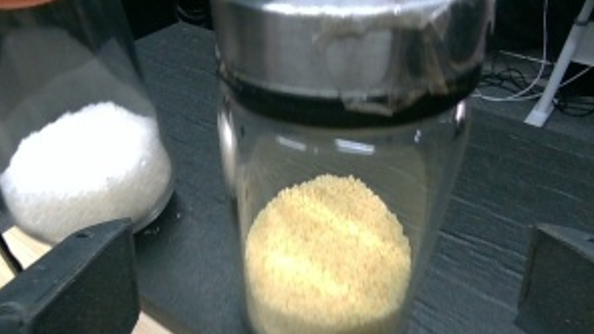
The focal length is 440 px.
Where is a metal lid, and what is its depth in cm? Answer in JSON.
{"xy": [363, 37], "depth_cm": 6.6}
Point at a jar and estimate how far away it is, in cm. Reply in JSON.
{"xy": [23, 25], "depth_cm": 11.7}
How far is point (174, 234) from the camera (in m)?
0.179
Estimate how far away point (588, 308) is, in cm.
7.5
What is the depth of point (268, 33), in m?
0.071
